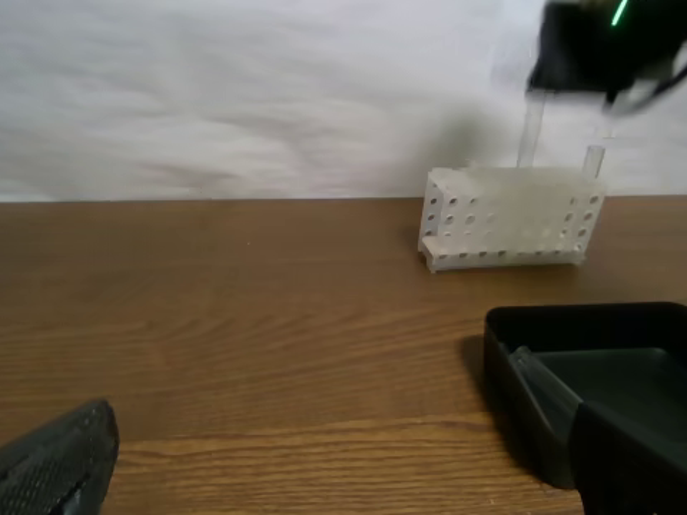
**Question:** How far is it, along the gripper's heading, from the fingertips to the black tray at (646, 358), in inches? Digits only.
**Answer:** 9.4

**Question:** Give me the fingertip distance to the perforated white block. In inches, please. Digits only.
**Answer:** 16.6

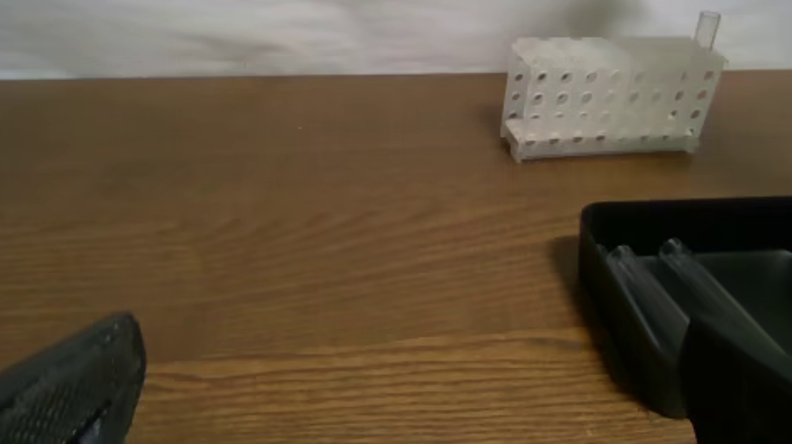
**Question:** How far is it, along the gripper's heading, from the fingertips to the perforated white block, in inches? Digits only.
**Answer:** 14.9

